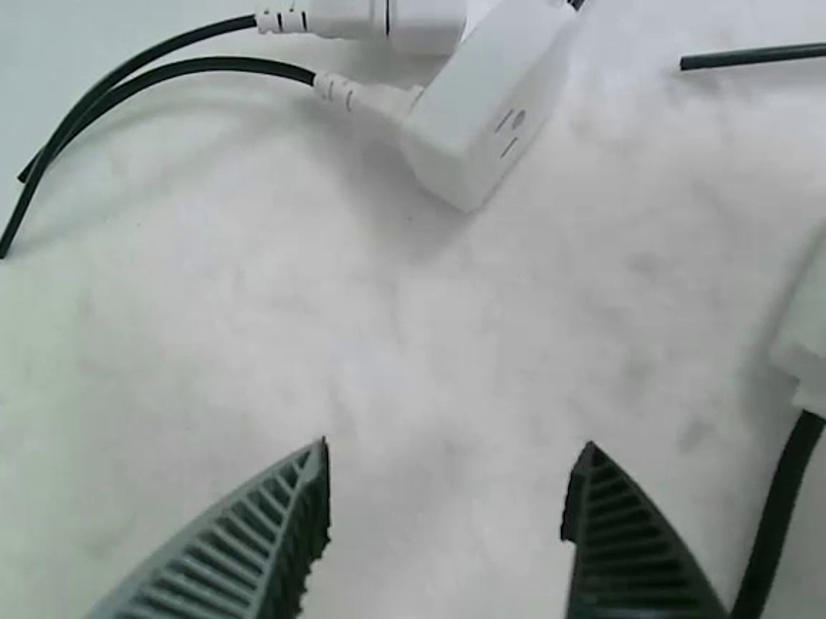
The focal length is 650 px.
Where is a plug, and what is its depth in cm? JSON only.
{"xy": [419, 27], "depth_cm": 15.8}
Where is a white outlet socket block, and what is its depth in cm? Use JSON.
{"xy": [486, 106], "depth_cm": 14.3}
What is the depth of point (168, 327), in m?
0.181
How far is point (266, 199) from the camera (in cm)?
18.1
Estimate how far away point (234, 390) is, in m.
0.172
